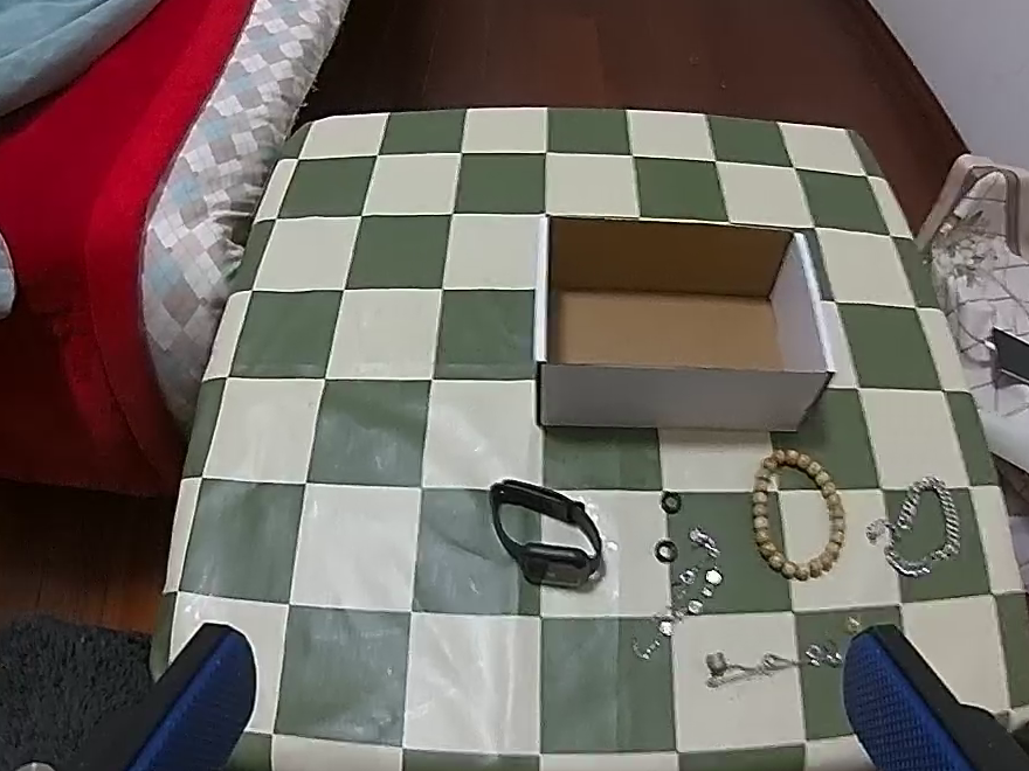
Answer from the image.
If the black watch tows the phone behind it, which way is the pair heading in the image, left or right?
left
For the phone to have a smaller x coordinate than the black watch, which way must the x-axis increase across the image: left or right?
left
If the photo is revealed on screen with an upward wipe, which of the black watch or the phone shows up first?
the black watch
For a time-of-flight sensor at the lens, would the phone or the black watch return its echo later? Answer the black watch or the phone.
the phone
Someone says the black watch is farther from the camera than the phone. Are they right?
no
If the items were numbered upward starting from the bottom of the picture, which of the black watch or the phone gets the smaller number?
the black watch
